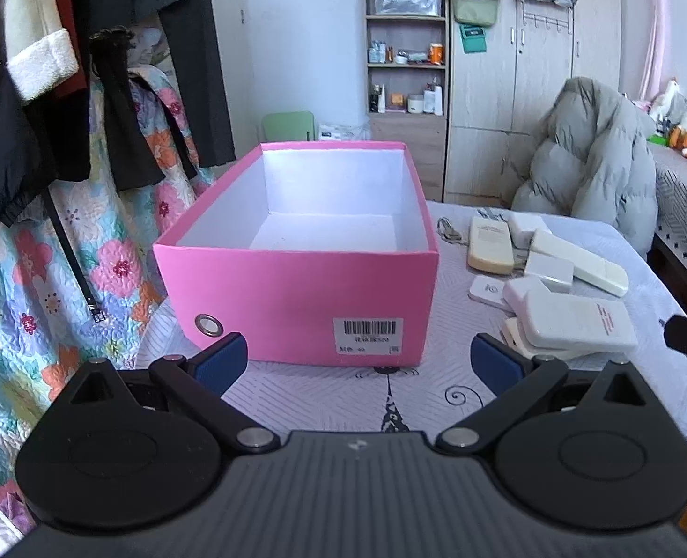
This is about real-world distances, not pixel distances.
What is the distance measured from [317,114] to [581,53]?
1.828 m

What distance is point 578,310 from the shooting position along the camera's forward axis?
26.2 cm

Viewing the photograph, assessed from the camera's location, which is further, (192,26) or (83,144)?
(192,26)

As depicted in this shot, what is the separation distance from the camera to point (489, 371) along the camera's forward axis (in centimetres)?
11.1

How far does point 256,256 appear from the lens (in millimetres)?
224

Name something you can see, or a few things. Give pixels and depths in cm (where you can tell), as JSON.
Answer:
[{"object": "empty pink box", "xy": [299, 289], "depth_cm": 23.5}, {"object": "floral quilt", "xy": [33, 265]}]

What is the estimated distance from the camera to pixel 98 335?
0.749 meters

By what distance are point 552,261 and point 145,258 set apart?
1.013 m

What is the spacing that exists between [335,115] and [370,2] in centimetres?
85.1

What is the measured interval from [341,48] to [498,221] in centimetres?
206.3

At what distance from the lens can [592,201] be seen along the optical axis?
28.25 inches

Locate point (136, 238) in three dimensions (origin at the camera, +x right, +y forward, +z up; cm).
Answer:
(-60.2, 88.3, 10.7)

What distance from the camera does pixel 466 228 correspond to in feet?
1.528

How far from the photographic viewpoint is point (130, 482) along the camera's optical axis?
44 mm

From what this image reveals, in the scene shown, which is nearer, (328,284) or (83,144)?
(328,284)

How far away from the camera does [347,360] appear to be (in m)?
0.272

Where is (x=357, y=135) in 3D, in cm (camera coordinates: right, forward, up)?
(8.5, 214.6, 93.6)

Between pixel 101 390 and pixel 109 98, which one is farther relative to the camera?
pixel 109 98
